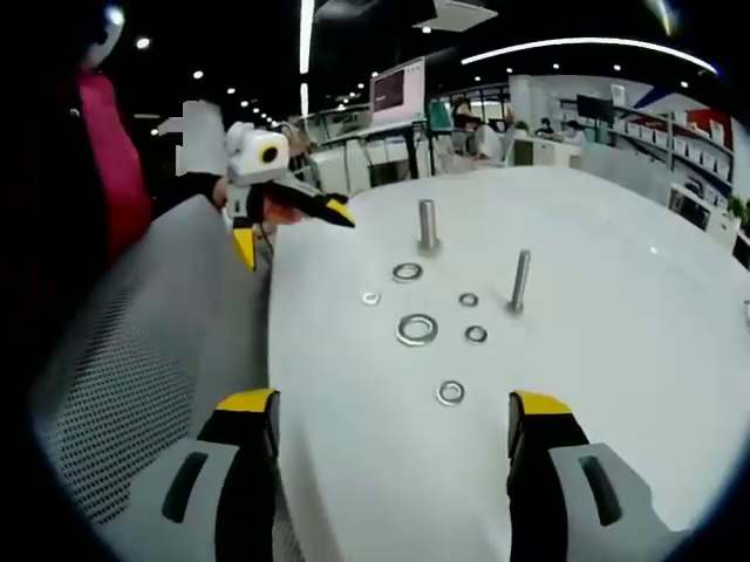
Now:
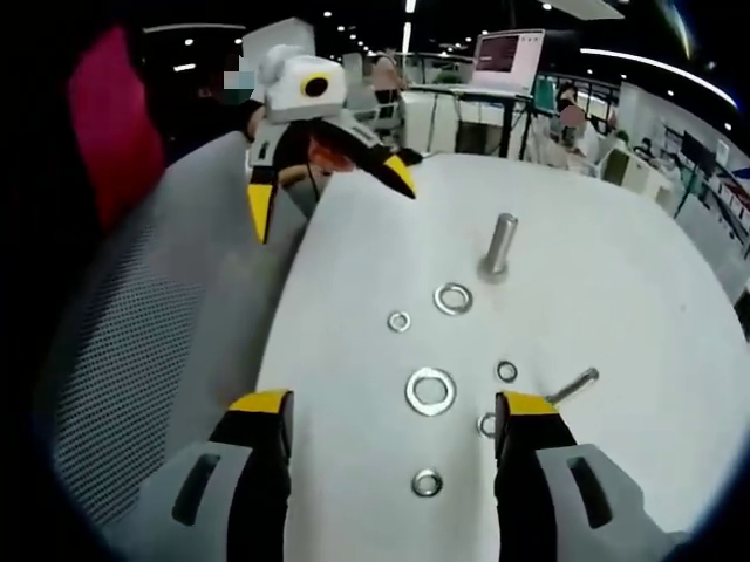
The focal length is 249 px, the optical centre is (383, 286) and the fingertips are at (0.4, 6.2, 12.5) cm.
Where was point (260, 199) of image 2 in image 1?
[246, 238]
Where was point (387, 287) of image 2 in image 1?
[352, 282]
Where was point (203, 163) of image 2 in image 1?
[182, 218]
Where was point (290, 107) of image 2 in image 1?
[252, 172]
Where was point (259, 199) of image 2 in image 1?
[245, 238]
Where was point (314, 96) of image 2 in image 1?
[268, 162]
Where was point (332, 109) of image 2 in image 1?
[280, 172]
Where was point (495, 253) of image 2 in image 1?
[426, 233]
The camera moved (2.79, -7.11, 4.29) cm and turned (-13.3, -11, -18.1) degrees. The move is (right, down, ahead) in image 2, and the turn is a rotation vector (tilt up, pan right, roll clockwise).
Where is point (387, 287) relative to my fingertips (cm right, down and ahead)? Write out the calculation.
Same point in image 1: (352, 282)
Lens distortion: small
Corrected for the turn = (352, 282) rotated by (13.3, 11, 18.1) degrees = (411, 222)
Parallax in y = 222 - 287 = -65 px
Pixels from centre = 222 - 286 = -64 px
Depth = (focal length * move down - pixels from centre * move ahead) / parallax = (249 * (-7.11) - (-64) * 4.29) / (-65) = (-1770.39 - (-274.56)) / (-65) = -1495.83 / (-65) = 23.0 cm
Right of the camera = (x - centre x) * depth / focal length = (387 - 383) * 23.0 / 249 = 0.4 cm
Down from the camera = (y - centre y) * depth / focal length = (287 - 286) * 23.0 / 249 = 0.1 cm
Offset = (right, down, depth) - fingertips = (0.4, 0.1, 23.0) - (0.4, 6.2, 12.5) = (0.0, -6.1, 10.5) cm
Would closing now pinch that exact spot? no
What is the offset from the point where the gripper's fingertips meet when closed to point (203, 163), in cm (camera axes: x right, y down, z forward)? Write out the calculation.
Same point in image 1: (182, 218)
Lens distortion: significant, but it mostly cancels in the depth
Corrected for the turn = (182, 218) rotated by (13.3, 11, 18.1) degrees = (271, 110)
Parallax in x = 271 - 203 = 68 px
Pixels from centre = 271 - 383 = -112 px
Depth = (focal length * move right - pixels from centre * move ahead) / parallax = (249 * 2.79 - (-112) * 4.29) / 68 = (694.71 - (-480.48)) / 68 = 1175.19 / 68 = 17.3 cm
Right of the camera ~ -17.6 cm
Down from the camera ~ -12.0 cm
Offset = (right, down, depth) - fingertips = (-17.6, -12.0, 17.3) - (0.4, 6.2, 12.5) = (-18.0, -18.2, 4.8) cm
Would closing now pinch that exact spot? no
